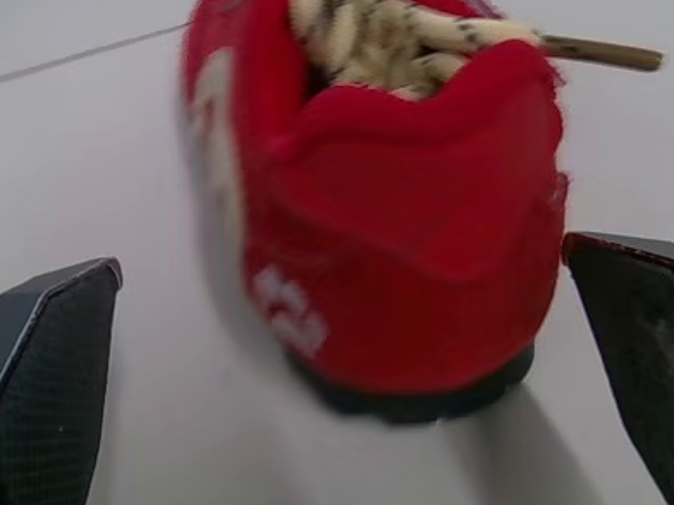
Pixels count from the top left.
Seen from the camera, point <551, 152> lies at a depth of 0.089 meters.
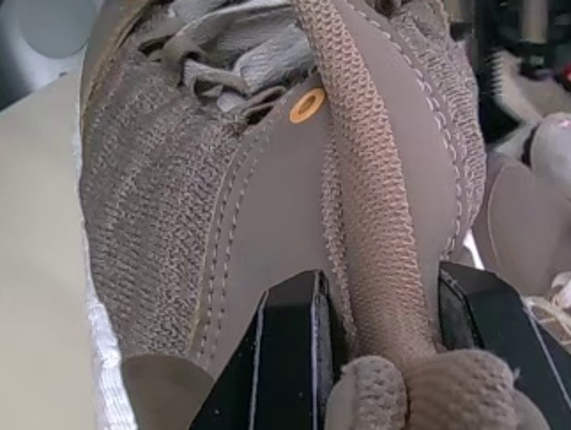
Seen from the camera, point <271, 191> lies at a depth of 0.109 meters.
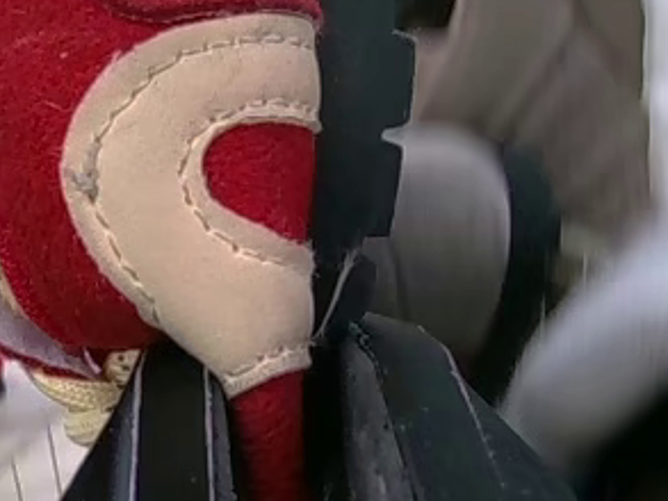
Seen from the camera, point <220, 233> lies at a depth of 0.080 meters.
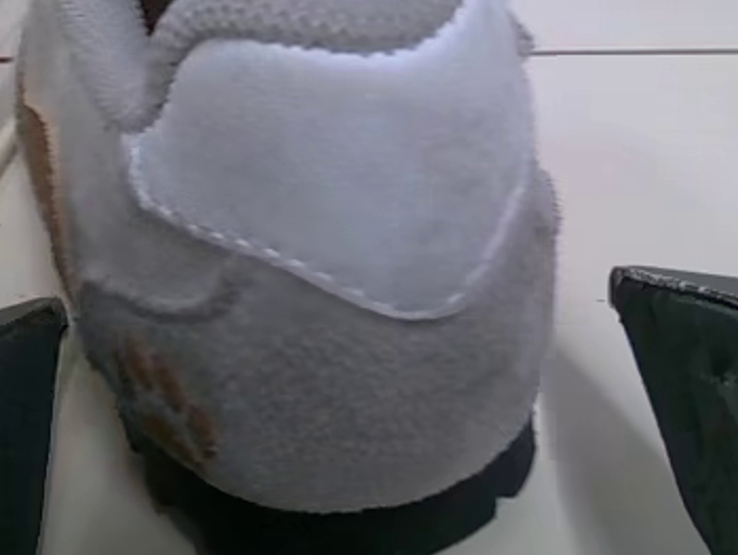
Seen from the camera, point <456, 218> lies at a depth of 0.072 meters.
